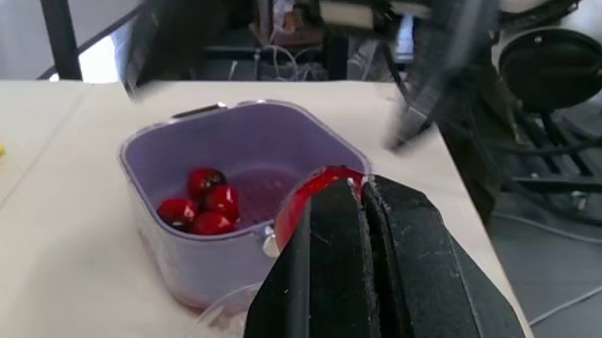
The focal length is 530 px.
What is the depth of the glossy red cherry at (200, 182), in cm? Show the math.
Actual span ≈ 2.6 cm
Endpoints: (188, 191), (217, 171)
Span in pixels = √((217 - 188)² + (191 - 171)²) = 35 px
Depth = focal length · actual span / span in pixels = 530 · 2.6 / 35 = 39.4 cm
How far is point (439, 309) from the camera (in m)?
0.062
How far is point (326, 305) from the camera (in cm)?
6.1
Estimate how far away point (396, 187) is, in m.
0.085
